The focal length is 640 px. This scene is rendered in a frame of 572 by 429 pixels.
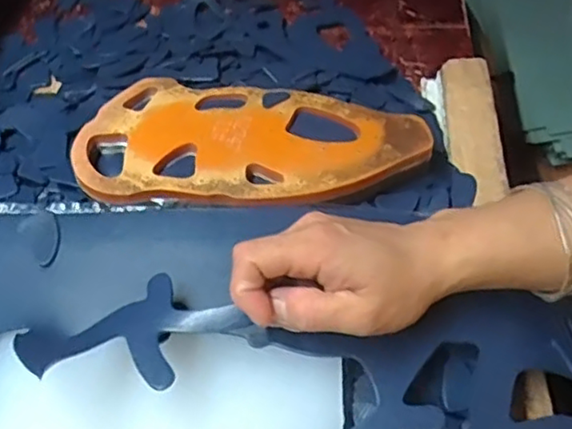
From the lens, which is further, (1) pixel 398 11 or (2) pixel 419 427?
(1) pixel 398 11

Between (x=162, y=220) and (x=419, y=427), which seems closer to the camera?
(x=419, y=427)

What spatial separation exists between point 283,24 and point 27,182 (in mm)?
263

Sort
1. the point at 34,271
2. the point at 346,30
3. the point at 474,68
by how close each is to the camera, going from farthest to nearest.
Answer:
1. the point at 346,30
2. the point at 474,68
3. the point at 34,271

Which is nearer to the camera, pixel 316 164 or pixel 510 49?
pixel 316 164

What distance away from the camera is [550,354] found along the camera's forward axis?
357mm

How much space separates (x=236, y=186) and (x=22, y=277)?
14.0 cm

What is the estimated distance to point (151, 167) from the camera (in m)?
0.41

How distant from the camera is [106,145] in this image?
0.44 metres

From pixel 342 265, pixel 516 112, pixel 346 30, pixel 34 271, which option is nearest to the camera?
pixel 342 265

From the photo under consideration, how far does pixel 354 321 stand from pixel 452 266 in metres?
0.06

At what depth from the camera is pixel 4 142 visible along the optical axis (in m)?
0.48

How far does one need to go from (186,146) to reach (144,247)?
0.264 feet

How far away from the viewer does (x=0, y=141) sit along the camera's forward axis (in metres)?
0.48

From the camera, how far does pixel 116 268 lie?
37.9 centimetres

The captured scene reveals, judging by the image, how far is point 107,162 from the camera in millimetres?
445

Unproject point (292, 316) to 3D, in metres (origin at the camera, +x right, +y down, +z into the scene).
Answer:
(0.003, 0.049, 0.309)

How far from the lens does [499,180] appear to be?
1.492 feet

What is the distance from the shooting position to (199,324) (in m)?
0.32

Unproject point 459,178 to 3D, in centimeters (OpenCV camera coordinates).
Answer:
(12.2, -2.5, 45.7)

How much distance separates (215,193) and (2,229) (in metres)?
0.14

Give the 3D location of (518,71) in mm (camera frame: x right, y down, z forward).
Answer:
(315, -194, 888)

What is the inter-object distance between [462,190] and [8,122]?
0.35 meters
